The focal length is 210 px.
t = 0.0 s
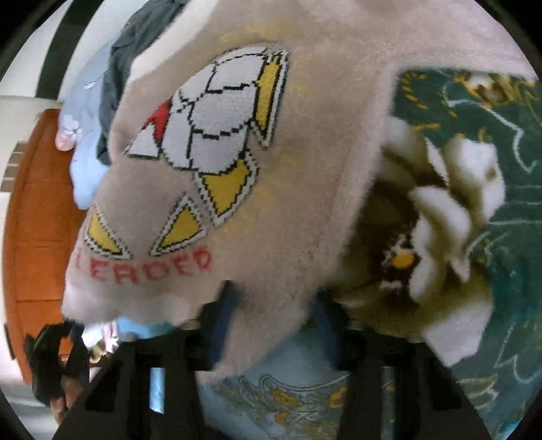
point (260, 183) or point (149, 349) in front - point (149, 349)
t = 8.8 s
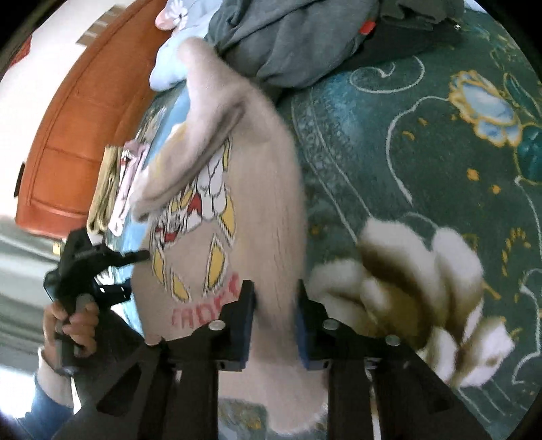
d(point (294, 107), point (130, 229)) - 47.5 cm
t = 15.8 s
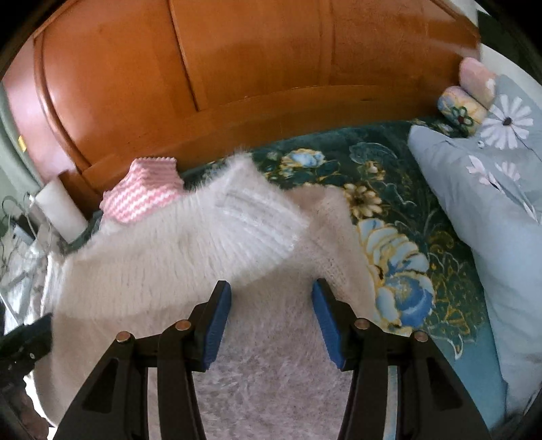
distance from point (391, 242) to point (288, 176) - 21.2 cm
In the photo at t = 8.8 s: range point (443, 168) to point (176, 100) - 66.1 cm
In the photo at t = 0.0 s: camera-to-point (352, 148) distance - 11.2 cm
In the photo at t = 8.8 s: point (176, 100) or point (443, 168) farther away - point (176, 100)
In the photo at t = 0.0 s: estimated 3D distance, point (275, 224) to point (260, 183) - 2.6 cm
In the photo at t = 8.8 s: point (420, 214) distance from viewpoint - 10.2 cm
